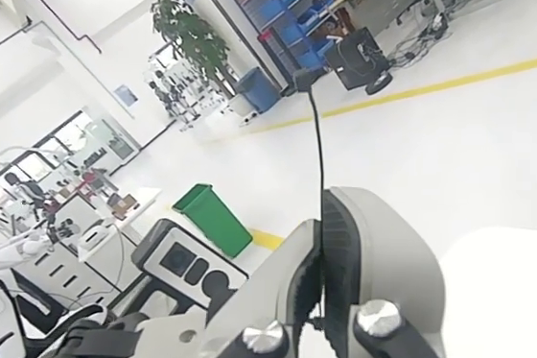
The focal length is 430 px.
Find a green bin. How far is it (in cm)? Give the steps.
Pixel: (215, 216)
Edges: (186, 191), (243, 248)
Apparent span = √((243 − 186)² + (248 − 191)²) = 81 px
Physical span ≈ 49.0 cm
Depth = focal length × physical span / apparent span = 430 × 49.0 / 81 = 260.1 cm
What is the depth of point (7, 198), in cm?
566.8
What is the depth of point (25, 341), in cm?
224.3
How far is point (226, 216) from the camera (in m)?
2.603
